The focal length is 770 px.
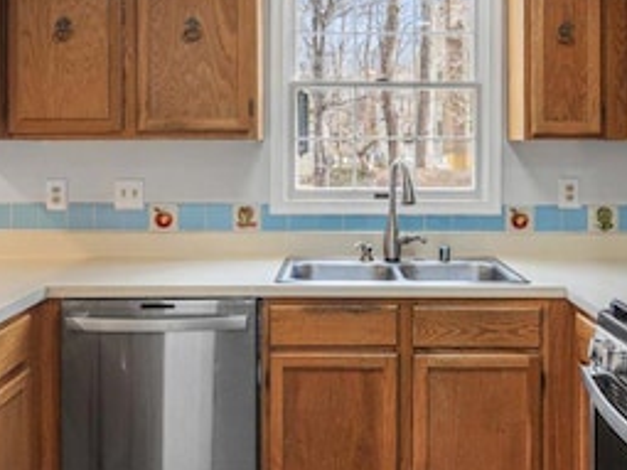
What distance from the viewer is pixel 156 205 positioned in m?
3.05

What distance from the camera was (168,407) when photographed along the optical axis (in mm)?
2505

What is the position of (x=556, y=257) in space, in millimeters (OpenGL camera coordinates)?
(960, -77, -3021)

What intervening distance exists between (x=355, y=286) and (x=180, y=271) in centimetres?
65

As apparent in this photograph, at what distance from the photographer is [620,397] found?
177 cm

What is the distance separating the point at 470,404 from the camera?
8.24ft

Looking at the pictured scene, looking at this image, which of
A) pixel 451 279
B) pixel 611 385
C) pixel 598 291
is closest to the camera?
pixel 611 385

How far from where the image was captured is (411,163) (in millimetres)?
3117

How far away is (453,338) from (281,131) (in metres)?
1.09

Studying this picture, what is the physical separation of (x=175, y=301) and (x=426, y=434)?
2.95ft

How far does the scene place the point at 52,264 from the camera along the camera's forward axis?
2.94 meters

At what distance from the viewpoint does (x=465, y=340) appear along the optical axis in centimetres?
248

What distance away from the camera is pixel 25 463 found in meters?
2.48

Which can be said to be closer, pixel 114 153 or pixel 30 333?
pixel 30 333

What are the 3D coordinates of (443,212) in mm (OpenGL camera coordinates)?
(521, 97, -3045)

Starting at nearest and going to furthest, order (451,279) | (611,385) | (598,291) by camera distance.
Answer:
1. (611,385)
2. (598,291)
3. (451,279)

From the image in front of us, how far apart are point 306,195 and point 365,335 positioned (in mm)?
790

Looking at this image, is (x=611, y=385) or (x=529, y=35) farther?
(x=529, y=35)

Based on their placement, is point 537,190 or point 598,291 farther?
point 537,190

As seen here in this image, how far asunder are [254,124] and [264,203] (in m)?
0.39

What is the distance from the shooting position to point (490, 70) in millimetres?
3021

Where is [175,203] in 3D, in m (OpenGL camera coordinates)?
(-0.54, 0.14, -3.05)

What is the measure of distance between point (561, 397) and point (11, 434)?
1661 mm
